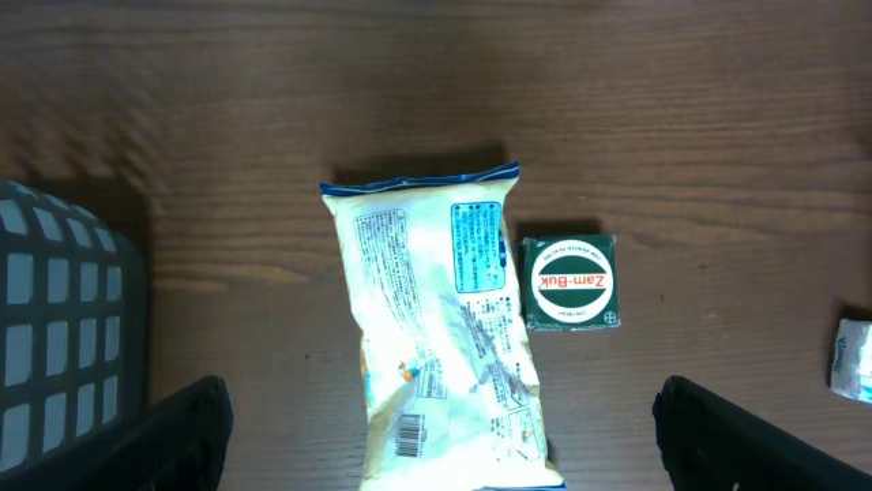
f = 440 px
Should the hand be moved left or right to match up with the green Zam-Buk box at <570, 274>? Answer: right
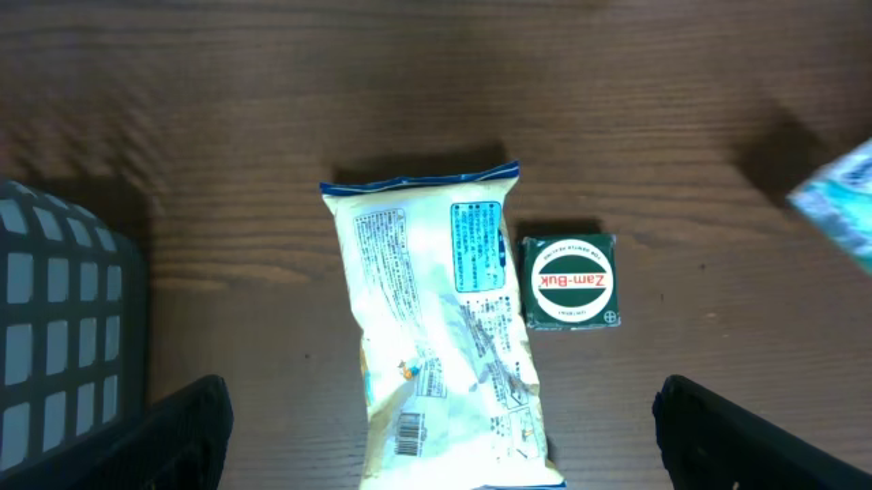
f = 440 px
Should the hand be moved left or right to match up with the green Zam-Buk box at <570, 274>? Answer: right
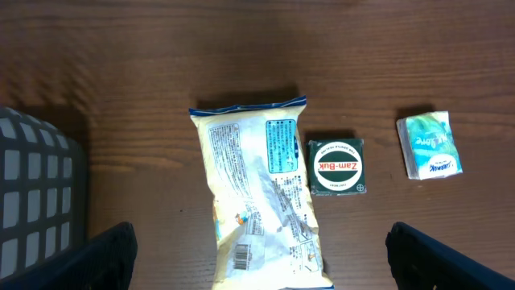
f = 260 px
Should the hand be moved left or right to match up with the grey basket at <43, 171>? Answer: left
